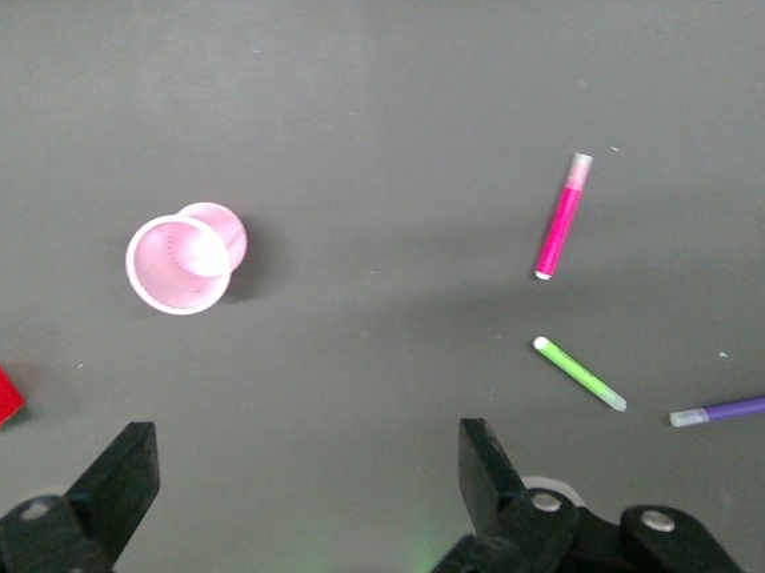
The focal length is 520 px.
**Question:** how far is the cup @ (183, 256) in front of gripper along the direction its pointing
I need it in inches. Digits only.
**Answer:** 15.0

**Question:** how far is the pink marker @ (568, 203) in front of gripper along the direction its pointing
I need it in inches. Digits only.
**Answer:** 14.5

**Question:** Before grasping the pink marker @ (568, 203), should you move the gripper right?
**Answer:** yep

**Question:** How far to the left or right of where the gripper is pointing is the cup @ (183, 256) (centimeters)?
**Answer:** left by 15.8

